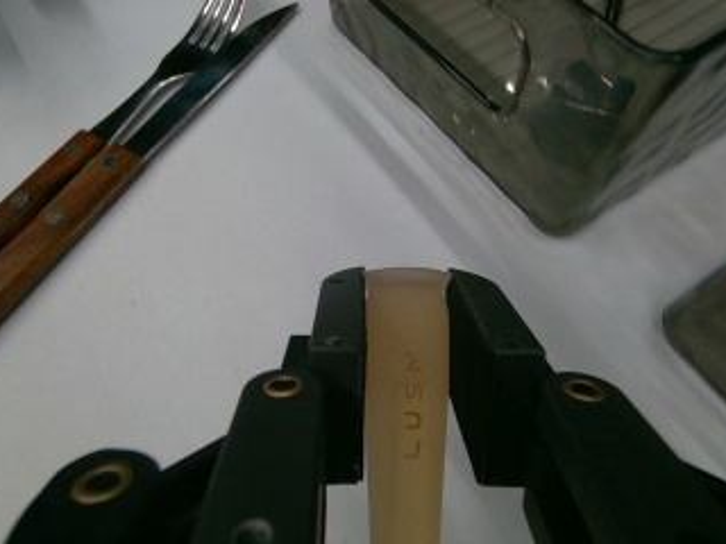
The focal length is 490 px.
Input: Measure point (73, 456) to the beige utensil handle at (409, 397), straight line. Measure in cm. Digits only.
Output: 11.7
Input: What's the camera's distance to the beige utensil handle at (409, 397), in cm? Digits only.
Output: 8.5
Input: Point (613, 354) from point (423, 350), distance, in cm? Digits only.
Output: 9.4
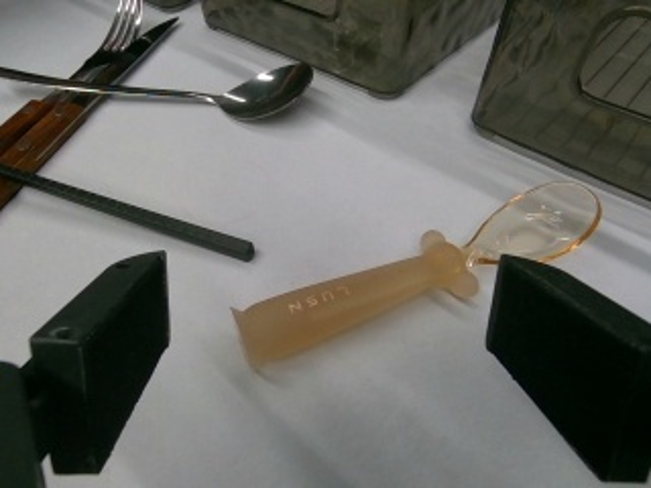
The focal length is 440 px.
Input: Measure point (460, 228) to the translucent orange spoon at (383, 291), straight line. Measure in cm. Digits only.
Output: 4.7
Input: What's the camera's distance to the translucent orange spoon at (383, 291), in cm? Digits only.
Output: 14.2
Input: Point (123, 131) from point (204, 320), distance, in cm? Digits only.
Output: 12.2
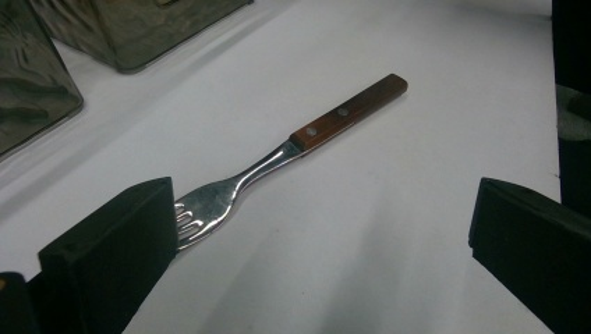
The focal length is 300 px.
Input: Measure point (581, 188) to the fork at (292, 149), straight line. Measure in cm. Digits only.
Output: 17.3
Input: What's the camera's distance to the fork at (292, 149), in cm? Digits only.
Output: 16.8
Input: Point (282, 265) from point (308, 35), distance, in cm? Digits only.
Output: 19.5
